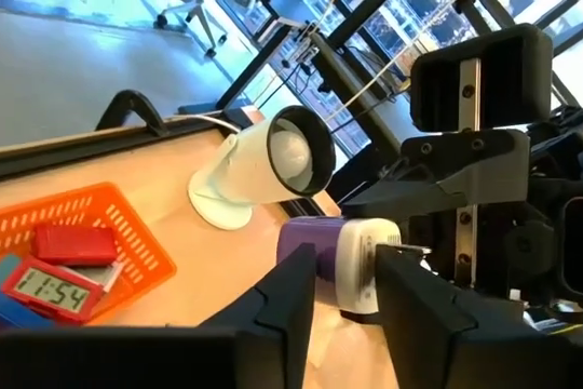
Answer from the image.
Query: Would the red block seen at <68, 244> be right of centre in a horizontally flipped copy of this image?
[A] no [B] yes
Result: B
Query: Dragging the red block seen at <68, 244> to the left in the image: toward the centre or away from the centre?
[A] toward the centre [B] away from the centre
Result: B
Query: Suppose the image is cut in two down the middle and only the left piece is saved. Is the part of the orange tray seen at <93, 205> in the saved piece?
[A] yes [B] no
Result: A
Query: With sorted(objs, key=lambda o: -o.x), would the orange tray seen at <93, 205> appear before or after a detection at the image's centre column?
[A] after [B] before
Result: A
